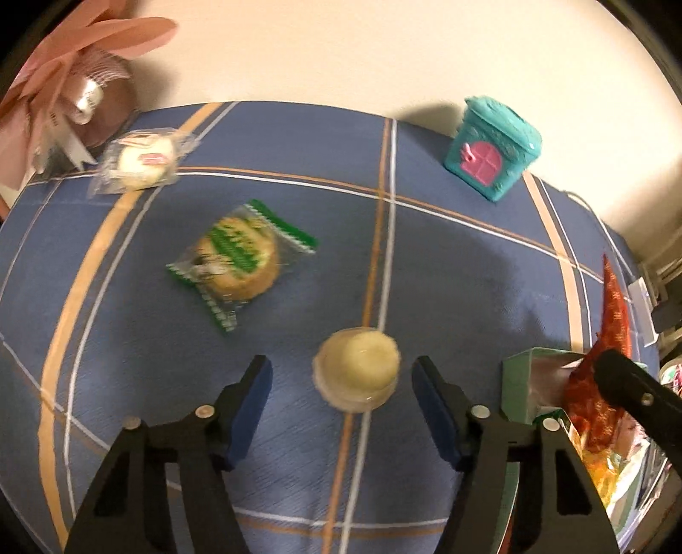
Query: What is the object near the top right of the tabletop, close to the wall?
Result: It is a small teal toy-like container with a pink door shape on its front.
Query: How much more distant than the surface at (x=319, y=327) is the surface at (x=348, y=235) (m)?
Result: Relative to the camera, the surface at (x=348, y=235) is deeper than the surface at (x=319, y=327) by 0.028 m.
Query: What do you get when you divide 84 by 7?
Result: Dividing 84 by 7 gives 12.
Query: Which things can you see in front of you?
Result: I can see a blue cloth with orange and white stripes, wrapped snacks, a small pale round item, a teal toy-like container, a box of packets and a pink fabric decoration.
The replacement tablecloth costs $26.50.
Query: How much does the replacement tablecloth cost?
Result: $26.50
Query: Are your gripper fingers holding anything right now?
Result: No, my gripper fingers are open and not holding anything.
Query: in the picture how much farther away the surface at (x=414, y=96) is than the surface at (x=316, y=325)
(Unit: m)
Result: From the camera, the surface at (x=414, y=96) is more distant than the surface at (x=316, y=325) by 0.088 m.
Query: Would the surface at (x=217, y=156) be more than 0.09 m from the camera in this shot?
Result: Yes
Query: How far does the desk at pixel (x=447, y=273) lie from the point of view of this shot (m)?
Result: From the viewpoint of this photo, the desk at pixel (x=447, y=273) is 0.171 m away.
